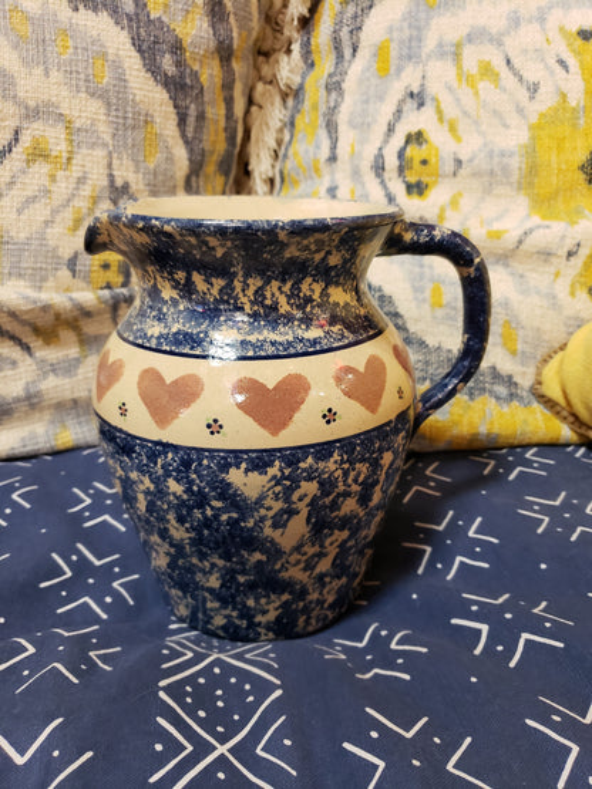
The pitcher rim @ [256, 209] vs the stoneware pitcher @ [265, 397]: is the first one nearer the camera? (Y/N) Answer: N
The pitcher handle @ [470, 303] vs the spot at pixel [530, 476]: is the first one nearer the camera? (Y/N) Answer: Y
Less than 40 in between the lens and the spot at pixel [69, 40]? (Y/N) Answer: Y
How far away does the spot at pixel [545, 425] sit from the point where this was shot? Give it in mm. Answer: 697 mm
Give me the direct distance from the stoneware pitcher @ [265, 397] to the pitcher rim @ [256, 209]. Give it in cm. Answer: 14.2 cm
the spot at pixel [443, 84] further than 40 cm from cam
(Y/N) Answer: Y
